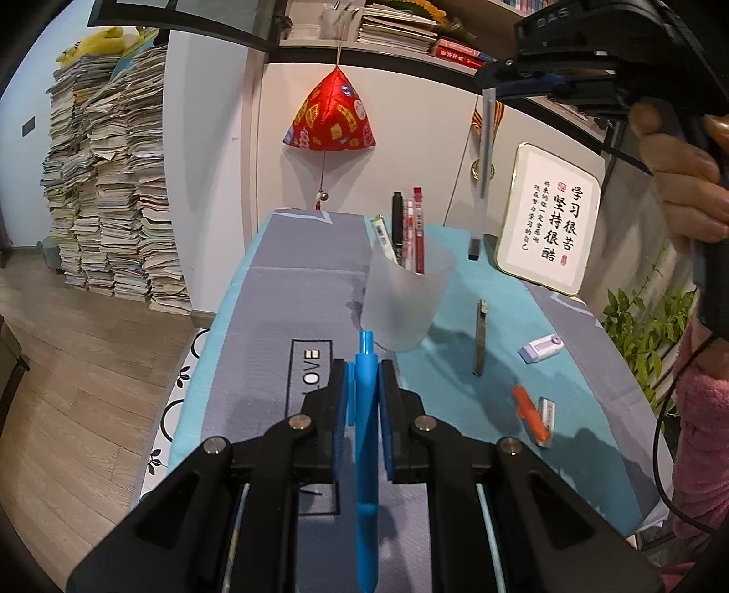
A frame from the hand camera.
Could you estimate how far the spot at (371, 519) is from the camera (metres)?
Approximately 0.089 m.

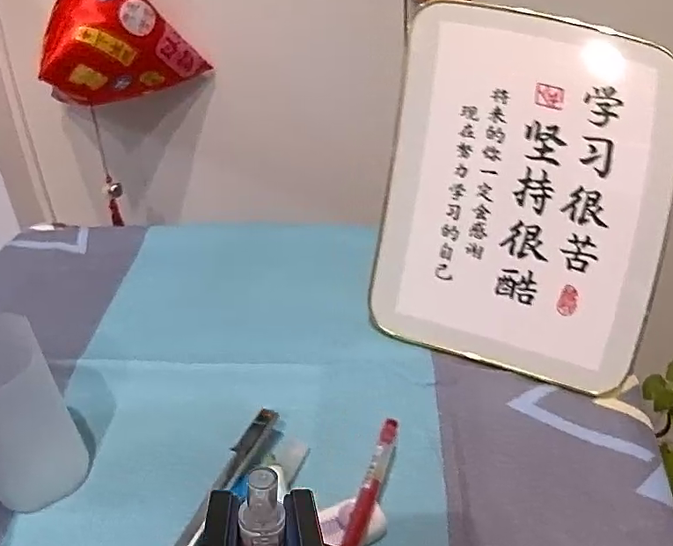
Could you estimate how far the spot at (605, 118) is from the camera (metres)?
Approximately 0.314 m.

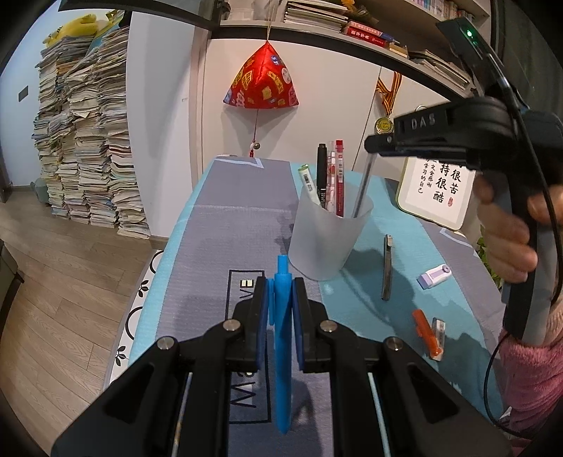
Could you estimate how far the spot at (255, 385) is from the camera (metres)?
Approximately 0.143 m.

